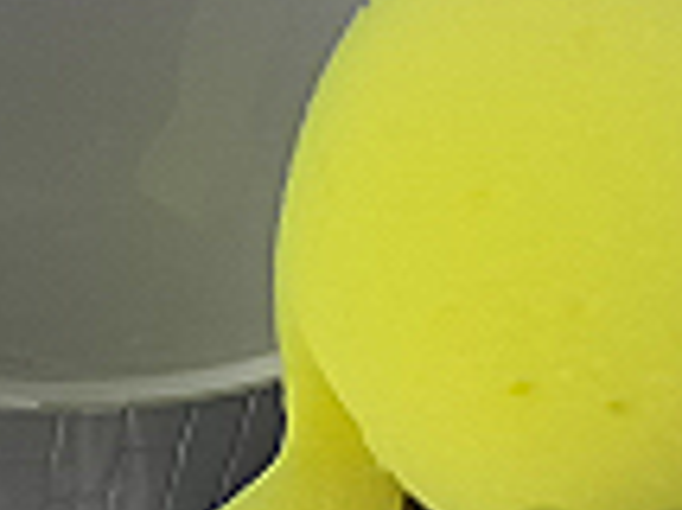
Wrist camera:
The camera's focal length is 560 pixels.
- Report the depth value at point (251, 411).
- 89cm
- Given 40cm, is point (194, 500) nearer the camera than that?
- nope
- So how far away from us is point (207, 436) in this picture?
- 87cm
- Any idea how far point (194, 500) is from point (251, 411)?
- 19cm
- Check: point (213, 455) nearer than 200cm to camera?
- yep
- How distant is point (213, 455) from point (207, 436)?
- 5cm
